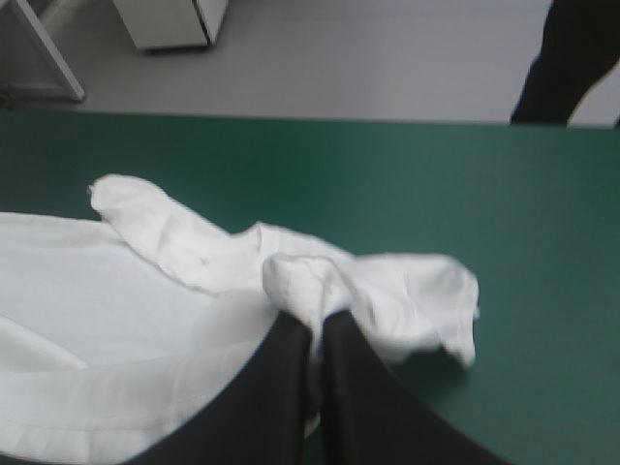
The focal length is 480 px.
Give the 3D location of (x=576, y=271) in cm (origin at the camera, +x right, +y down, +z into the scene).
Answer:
(31.5, 7.2, 56.7)

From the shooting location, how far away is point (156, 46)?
7.967ft

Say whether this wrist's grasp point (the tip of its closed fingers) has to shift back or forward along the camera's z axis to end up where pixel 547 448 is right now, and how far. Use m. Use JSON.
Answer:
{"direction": "forward", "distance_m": 0.337}

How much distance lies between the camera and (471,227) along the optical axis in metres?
0.624

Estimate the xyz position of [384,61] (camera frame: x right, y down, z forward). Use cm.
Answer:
(32.7, -64.8, 209.1)

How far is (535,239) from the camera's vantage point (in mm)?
601

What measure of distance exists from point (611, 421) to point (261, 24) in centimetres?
234.6

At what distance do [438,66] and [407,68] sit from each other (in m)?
0.127

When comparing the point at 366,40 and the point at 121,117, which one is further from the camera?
the point at 366,40

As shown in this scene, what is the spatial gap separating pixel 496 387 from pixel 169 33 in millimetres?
2314

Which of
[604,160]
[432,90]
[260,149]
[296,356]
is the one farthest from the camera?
[432,90]

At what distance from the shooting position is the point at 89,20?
2748 millimetres

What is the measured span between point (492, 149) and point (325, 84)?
4.756 feet

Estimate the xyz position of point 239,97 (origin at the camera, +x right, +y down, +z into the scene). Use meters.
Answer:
(-0.304, -0.496, 2.107)

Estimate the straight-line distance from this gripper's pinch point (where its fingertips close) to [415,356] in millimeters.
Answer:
444

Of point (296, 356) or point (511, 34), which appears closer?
point (296, 356)

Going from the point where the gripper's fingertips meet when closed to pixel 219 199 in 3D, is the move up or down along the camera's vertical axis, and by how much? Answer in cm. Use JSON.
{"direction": "up", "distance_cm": 4.9}

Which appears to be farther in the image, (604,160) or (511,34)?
(511,34)

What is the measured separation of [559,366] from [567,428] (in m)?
0.062

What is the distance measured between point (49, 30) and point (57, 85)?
598 mm

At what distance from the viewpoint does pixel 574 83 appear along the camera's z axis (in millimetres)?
1198

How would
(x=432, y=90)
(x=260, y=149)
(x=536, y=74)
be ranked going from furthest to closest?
(x=432, y=90) → (x=536, y=74) → (x=260, y=149)

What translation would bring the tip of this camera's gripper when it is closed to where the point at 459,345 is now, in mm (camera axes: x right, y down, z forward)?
(157, 110, 384)

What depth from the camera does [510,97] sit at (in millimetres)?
1838

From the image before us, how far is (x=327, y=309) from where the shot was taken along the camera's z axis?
11.1 centimetres

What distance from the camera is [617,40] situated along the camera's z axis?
1.056 metres

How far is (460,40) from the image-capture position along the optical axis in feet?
6.871
